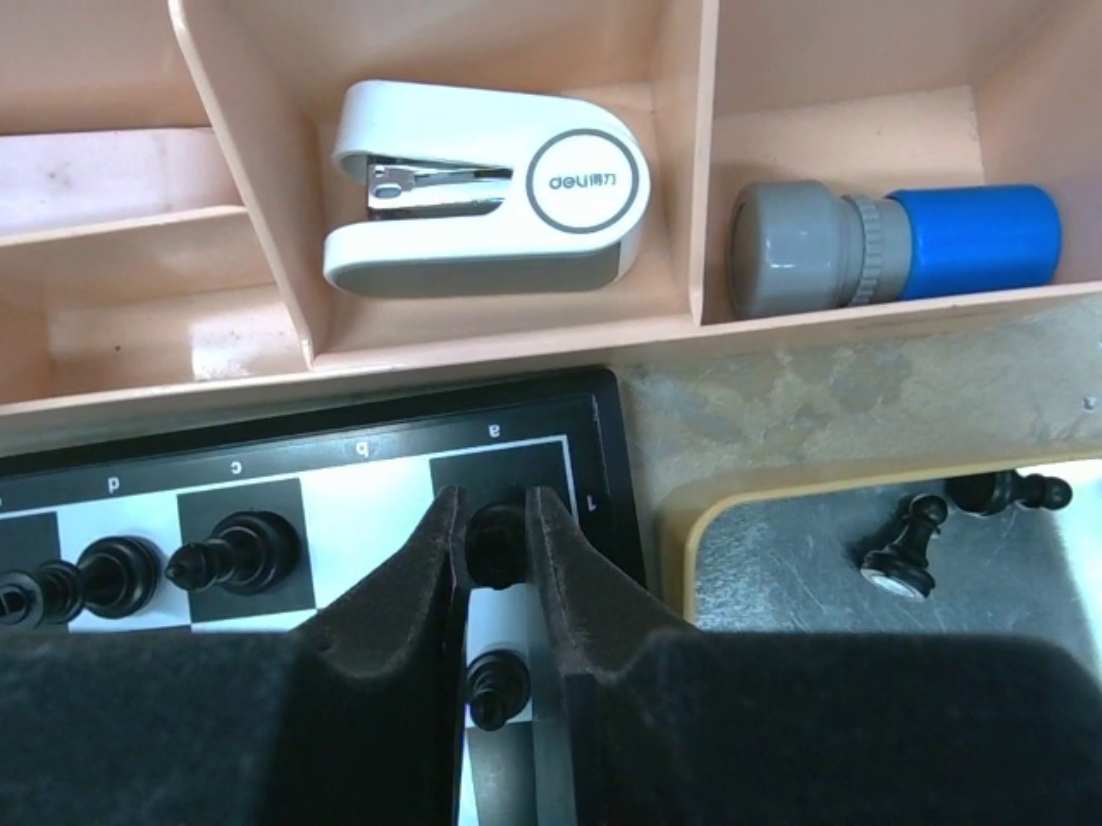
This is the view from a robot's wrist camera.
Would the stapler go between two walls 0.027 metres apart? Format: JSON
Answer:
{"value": false}
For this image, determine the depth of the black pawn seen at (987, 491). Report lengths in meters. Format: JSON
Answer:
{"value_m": 0.168}
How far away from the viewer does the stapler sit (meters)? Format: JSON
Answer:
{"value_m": 0.143}
